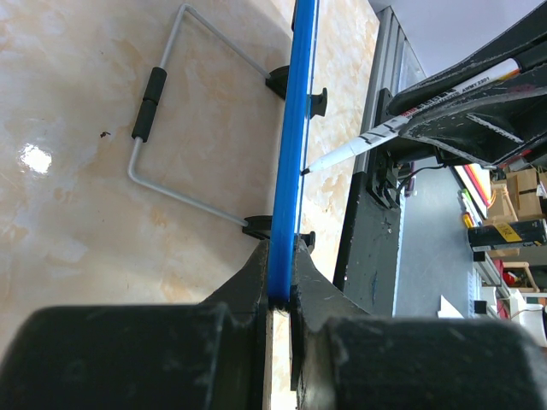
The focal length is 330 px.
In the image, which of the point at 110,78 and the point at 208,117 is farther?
the point at 208,117

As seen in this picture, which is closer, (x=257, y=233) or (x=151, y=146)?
(x=151, y=146)

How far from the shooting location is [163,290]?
8.39 inches

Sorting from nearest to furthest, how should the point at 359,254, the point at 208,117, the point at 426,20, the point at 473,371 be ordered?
the point at 473,371 < the point at 208,117 < the point at 359,254 < the point at 426,20

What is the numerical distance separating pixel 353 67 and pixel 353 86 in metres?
0.03

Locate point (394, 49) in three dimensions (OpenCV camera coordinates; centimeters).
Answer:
(20.4, -27.3, 57.8)

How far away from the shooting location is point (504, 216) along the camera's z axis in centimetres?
290.4

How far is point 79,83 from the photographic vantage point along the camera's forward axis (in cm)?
19.1

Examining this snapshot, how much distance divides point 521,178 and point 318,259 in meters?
4.17

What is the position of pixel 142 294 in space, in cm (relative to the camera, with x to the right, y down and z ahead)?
(-8.3, 5.4, 20.3)

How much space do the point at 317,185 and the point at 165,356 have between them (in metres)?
0.34

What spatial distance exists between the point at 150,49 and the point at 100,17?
34mm

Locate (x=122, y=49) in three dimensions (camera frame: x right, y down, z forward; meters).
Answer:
(-0.100, -0.100, 0.213)

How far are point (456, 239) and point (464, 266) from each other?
69mm

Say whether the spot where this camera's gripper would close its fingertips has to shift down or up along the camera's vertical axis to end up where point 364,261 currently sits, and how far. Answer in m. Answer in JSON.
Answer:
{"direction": "down", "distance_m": 0.049}

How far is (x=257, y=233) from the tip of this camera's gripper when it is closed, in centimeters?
12.2

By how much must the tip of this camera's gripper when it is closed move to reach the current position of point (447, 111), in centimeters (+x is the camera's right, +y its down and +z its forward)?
(8.7, -6.8, 2.2)

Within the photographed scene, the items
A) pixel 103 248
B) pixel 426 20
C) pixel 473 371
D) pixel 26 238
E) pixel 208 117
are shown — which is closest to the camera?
pixel 473 371

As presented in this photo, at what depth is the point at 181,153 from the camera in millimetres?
236

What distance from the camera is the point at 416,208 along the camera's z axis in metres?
0.56

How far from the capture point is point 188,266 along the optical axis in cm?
22.9

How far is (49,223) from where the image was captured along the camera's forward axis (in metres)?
0.17

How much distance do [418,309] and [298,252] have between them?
45.3 cm

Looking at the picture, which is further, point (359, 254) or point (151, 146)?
point (359, 254)

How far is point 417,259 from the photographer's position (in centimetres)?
52.9

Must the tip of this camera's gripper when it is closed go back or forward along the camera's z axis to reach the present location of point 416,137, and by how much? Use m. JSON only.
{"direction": "forward", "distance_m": 0.037}

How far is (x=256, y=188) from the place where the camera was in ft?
0.95
